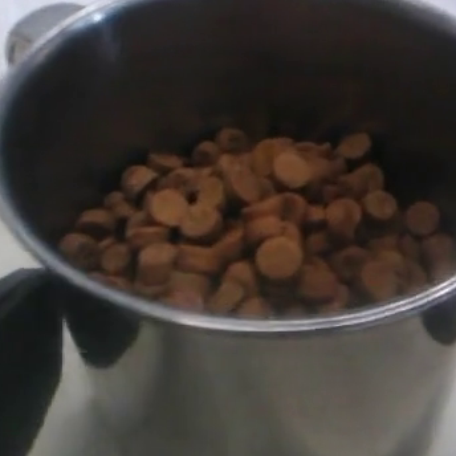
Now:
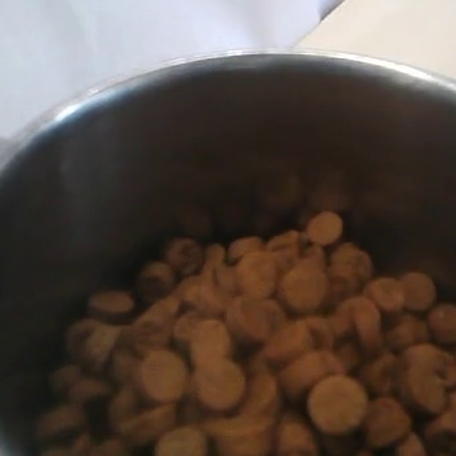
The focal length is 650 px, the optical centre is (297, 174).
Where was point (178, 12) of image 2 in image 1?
out of view
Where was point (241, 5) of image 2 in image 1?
out of view
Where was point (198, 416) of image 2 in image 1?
on the gripper
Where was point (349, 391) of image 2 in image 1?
on the gripper
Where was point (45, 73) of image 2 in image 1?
out of view
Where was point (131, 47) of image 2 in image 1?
out of view
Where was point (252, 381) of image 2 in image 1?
on the gripper
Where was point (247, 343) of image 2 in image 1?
on the gripper
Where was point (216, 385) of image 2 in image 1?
on the gripper
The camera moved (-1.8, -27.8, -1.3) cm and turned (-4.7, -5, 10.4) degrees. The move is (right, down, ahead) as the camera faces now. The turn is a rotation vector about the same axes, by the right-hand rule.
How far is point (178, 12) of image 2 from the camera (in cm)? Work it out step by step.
Same point in image 1: out of view, so can't triangulate
Depth ≈ 41.7 cm
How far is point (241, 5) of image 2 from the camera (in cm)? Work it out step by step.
Same point in image 1: out of view, so can't triangulate
Depth ≈ 45.9 cm
